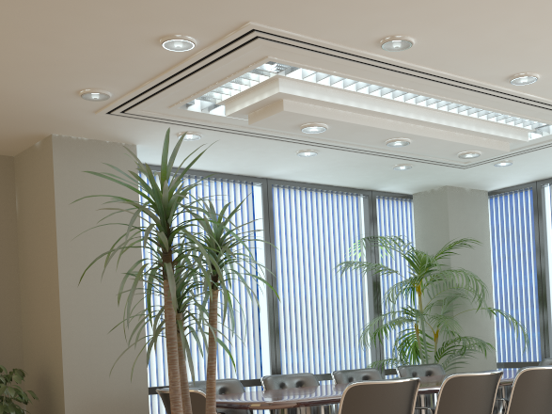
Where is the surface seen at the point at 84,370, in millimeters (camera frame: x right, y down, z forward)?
(-1675, 1421, 7253)

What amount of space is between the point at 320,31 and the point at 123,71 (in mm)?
1457

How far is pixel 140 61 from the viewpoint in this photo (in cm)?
581

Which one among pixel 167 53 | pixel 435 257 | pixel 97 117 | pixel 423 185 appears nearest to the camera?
pixel 167 53

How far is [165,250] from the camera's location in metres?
3.62

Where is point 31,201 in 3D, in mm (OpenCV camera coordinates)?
(-2212, -27, 7835)

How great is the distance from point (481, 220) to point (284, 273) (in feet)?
9.33

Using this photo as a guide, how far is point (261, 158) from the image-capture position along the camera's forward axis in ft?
28.4

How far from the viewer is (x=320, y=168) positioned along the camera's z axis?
30.3 ft

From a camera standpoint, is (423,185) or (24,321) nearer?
(24,321)

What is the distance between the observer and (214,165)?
29.1ft

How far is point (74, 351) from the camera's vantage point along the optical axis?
23.7 ft

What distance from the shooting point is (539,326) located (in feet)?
33.7

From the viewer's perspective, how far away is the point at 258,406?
17.8 ft

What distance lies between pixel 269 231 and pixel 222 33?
4.36m

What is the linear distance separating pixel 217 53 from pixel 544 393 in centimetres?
353

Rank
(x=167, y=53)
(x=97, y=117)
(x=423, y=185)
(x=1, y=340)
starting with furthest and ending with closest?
(x=423, y=185)
(x=1, y=340)
(x=97, y=117)
(x=167, y=53)

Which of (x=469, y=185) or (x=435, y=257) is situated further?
(x=469, y=185)

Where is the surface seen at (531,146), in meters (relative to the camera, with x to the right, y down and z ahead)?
(2.60, -0.62, 8.47)

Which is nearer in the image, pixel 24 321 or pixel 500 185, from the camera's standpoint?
pixel 24 321

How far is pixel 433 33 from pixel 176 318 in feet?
8.95

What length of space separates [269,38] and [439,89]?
5.79 feet

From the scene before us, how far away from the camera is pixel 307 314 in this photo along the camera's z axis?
9747mm
